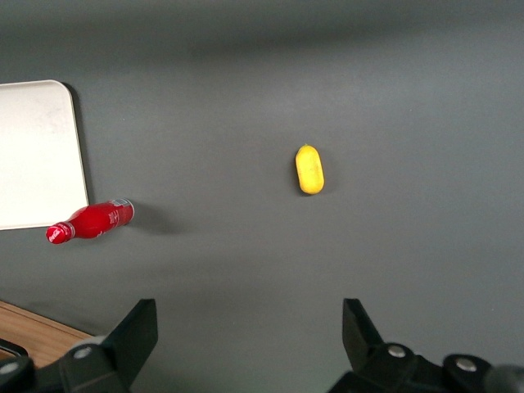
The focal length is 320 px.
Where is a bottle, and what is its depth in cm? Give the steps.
Position in the image: (93, 220)
Opposite edges: (83, 207), (96, 236)
Apparent span = sqrt((96 - 83)^2 + (236 - 207)^2) = 32 px
Actual span: about 5.0 cm
Distance from the camera = focal length * actual span / apparent span = 320 * 5.0 / 32 = 50.0 cm
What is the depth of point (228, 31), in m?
0.570
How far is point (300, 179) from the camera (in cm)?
56.6
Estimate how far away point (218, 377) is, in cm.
64.3
